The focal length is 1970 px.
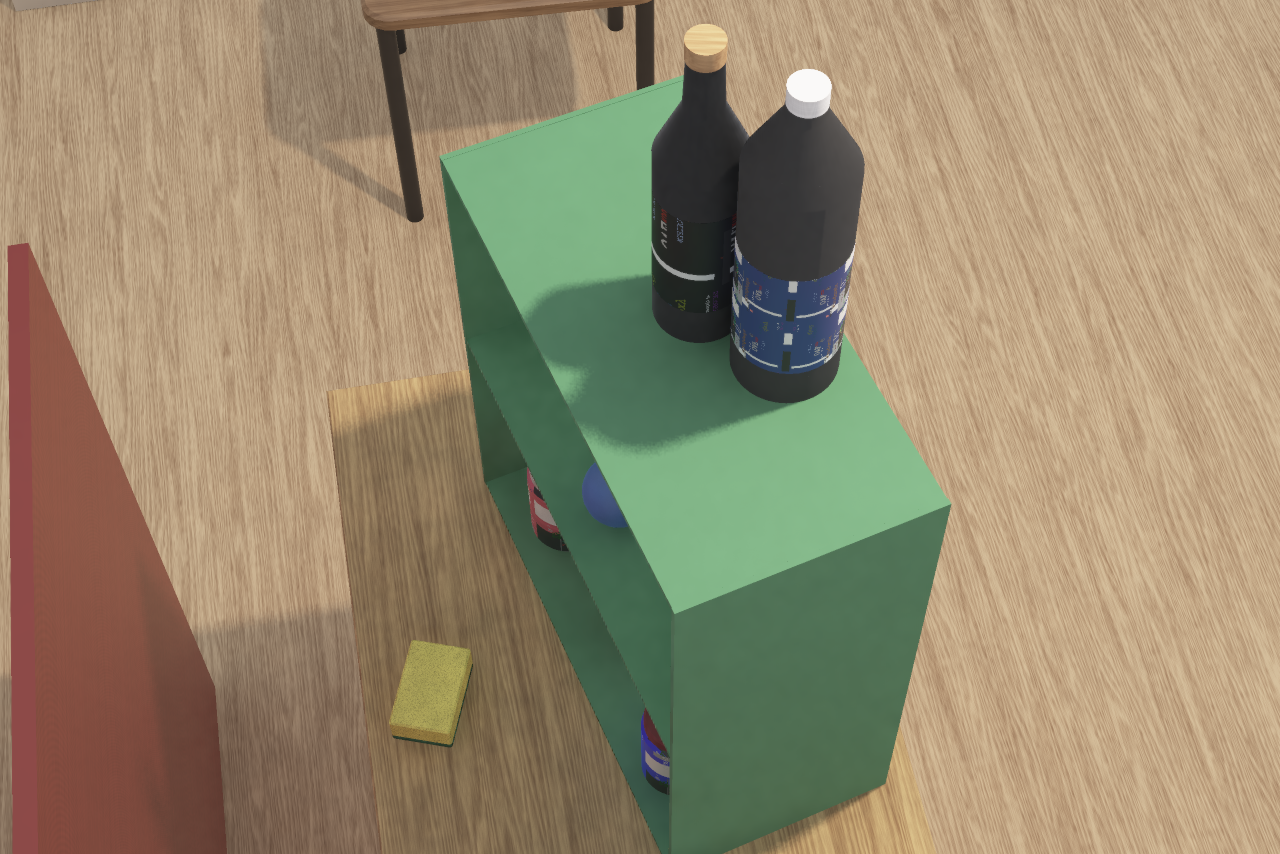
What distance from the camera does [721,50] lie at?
1347 millimetres

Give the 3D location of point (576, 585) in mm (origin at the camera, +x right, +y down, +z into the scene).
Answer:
(-66, 165, 2052)

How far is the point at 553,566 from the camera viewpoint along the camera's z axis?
206.5cm

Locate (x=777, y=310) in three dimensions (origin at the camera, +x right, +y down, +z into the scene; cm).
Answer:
(10.1, -8.6, 145.1)

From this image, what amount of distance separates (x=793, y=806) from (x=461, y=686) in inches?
13.78

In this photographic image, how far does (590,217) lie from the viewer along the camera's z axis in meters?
1.655

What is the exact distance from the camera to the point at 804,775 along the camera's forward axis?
1.820m

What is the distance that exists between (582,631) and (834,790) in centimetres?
31.3

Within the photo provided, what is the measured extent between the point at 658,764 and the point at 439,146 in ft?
5.469

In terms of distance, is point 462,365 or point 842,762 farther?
point 462,365

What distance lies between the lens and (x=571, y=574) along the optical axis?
205.9cm

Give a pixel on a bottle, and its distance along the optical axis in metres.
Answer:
(696, 197), 1.433 metres

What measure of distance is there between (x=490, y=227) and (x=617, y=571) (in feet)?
1.097

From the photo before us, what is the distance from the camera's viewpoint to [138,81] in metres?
3.379

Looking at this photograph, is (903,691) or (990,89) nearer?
(903,691)

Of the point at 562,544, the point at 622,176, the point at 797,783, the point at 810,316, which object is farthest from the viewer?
the point at 562,544

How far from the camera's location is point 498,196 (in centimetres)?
166.9

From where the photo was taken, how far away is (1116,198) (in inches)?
126.62
